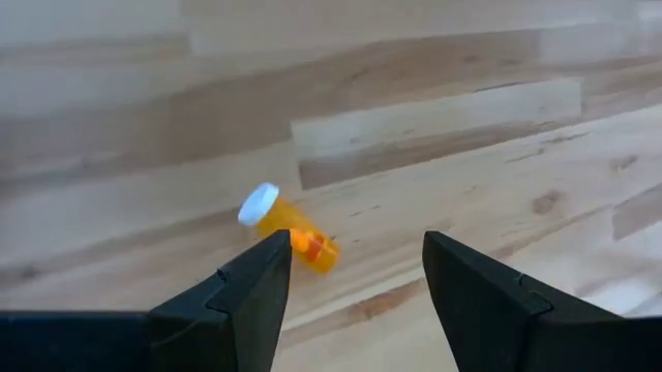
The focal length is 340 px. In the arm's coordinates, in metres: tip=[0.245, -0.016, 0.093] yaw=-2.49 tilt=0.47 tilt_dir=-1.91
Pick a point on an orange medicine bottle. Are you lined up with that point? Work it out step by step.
Orange medicine bottle: at (267, 212)
Where the gripper would land: (282, 204)
Offset right in the picture ≈ -0.009 m
Offset up in the picture ≈ -0.004 m
Picture right, in the arm's axes = (cos(yaw), sin(yaw)) = (cos(-2.49), sin(-2.49)) = (-0.795, -0.606)
Picture up, in the arm's axes = (-sin(yaw), cos(yaw)) = (0.606, -0.795)
Move = offset right · picture right + offset up · picture up = -0.009 · (-0.795, -0.606) + (-0.004) · (0.606, -0.795) = (0.005, 0.009) m
Goal = tip + move = (0.245, -0.016) + (0.005, 0.009) = (0.250, -0.007) m
Distance to move = √(0.005² + 0.009²) = 0.010 m
Lined up (within 0.02 m)? 0.010 < 0.02, so yes
